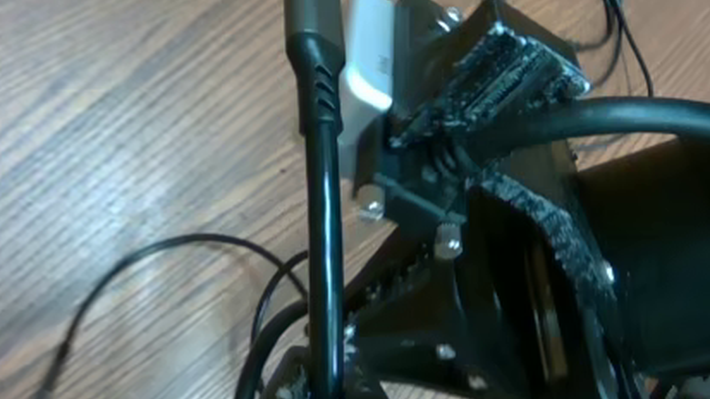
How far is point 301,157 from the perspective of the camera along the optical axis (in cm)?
40.2

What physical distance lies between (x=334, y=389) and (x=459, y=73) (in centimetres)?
6.0

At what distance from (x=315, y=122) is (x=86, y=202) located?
284mm

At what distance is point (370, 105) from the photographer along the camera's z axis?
0.344 feet

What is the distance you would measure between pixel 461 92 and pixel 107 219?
292mm

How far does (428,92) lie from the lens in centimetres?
10.5

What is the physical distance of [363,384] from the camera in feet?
0.257

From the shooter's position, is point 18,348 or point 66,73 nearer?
point 18,348

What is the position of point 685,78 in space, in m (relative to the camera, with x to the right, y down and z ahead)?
(0.361, -0.133, 0.617)

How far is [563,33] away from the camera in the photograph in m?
0.545

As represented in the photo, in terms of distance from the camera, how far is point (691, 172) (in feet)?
0.441

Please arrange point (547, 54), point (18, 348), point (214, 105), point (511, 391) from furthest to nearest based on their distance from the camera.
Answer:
1. point (214, 105)
2. point (18, 348)
3. point (511, 391)
4. point (547, 54)

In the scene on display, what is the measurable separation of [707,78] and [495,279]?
632 millimetres

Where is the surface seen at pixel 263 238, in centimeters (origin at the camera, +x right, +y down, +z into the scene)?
(-6.2, 2.6, 38.0)

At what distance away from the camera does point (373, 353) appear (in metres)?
0.185

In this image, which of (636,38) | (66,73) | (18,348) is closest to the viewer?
(18,348)

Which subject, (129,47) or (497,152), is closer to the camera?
(497,152)

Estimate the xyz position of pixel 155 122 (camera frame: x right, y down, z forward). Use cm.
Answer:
(-13.1, -5.0, 36.1)

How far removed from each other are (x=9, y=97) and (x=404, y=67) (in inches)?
12.16

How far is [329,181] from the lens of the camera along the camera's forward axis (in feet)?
0.318

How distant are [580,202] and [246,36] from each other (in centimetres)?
31.3

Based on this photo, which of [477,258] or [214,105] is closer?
[477,258]

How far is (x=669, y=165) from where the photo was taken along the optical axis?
13.9cm
